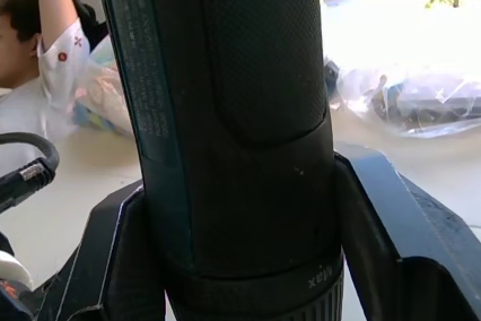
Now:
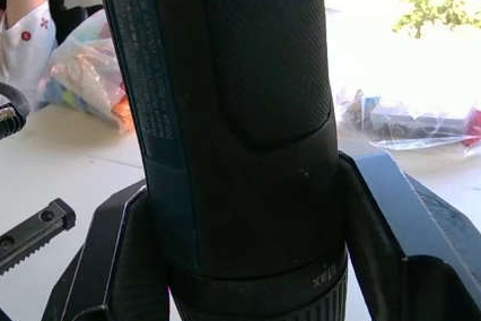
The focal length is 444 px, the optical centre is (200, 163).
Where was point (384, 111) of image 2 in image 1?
[409, 97]
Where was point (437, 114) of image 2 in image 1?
[467, 94]
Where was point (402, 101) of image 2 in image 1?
[427, 85]
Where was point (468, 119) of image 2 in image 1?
out of view
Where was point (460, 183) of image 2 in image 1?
out of view
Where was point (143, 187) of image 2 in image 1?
on the gripper
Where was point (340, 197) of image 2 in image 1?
on the gripper
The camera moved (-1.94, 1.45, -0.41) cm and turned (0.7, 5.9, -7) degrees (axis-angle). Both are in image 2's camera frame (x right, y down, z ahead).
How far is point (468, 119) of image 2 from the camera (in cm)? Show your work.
Same point in image 1: out of view, so can't triangulate
Estimated depth ≈ 35.2 cm
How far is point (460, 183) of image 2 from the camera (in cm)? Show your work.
Same point in image 1: out of view, so can't triangulate
Estimated depth ≈ 31.3 cm
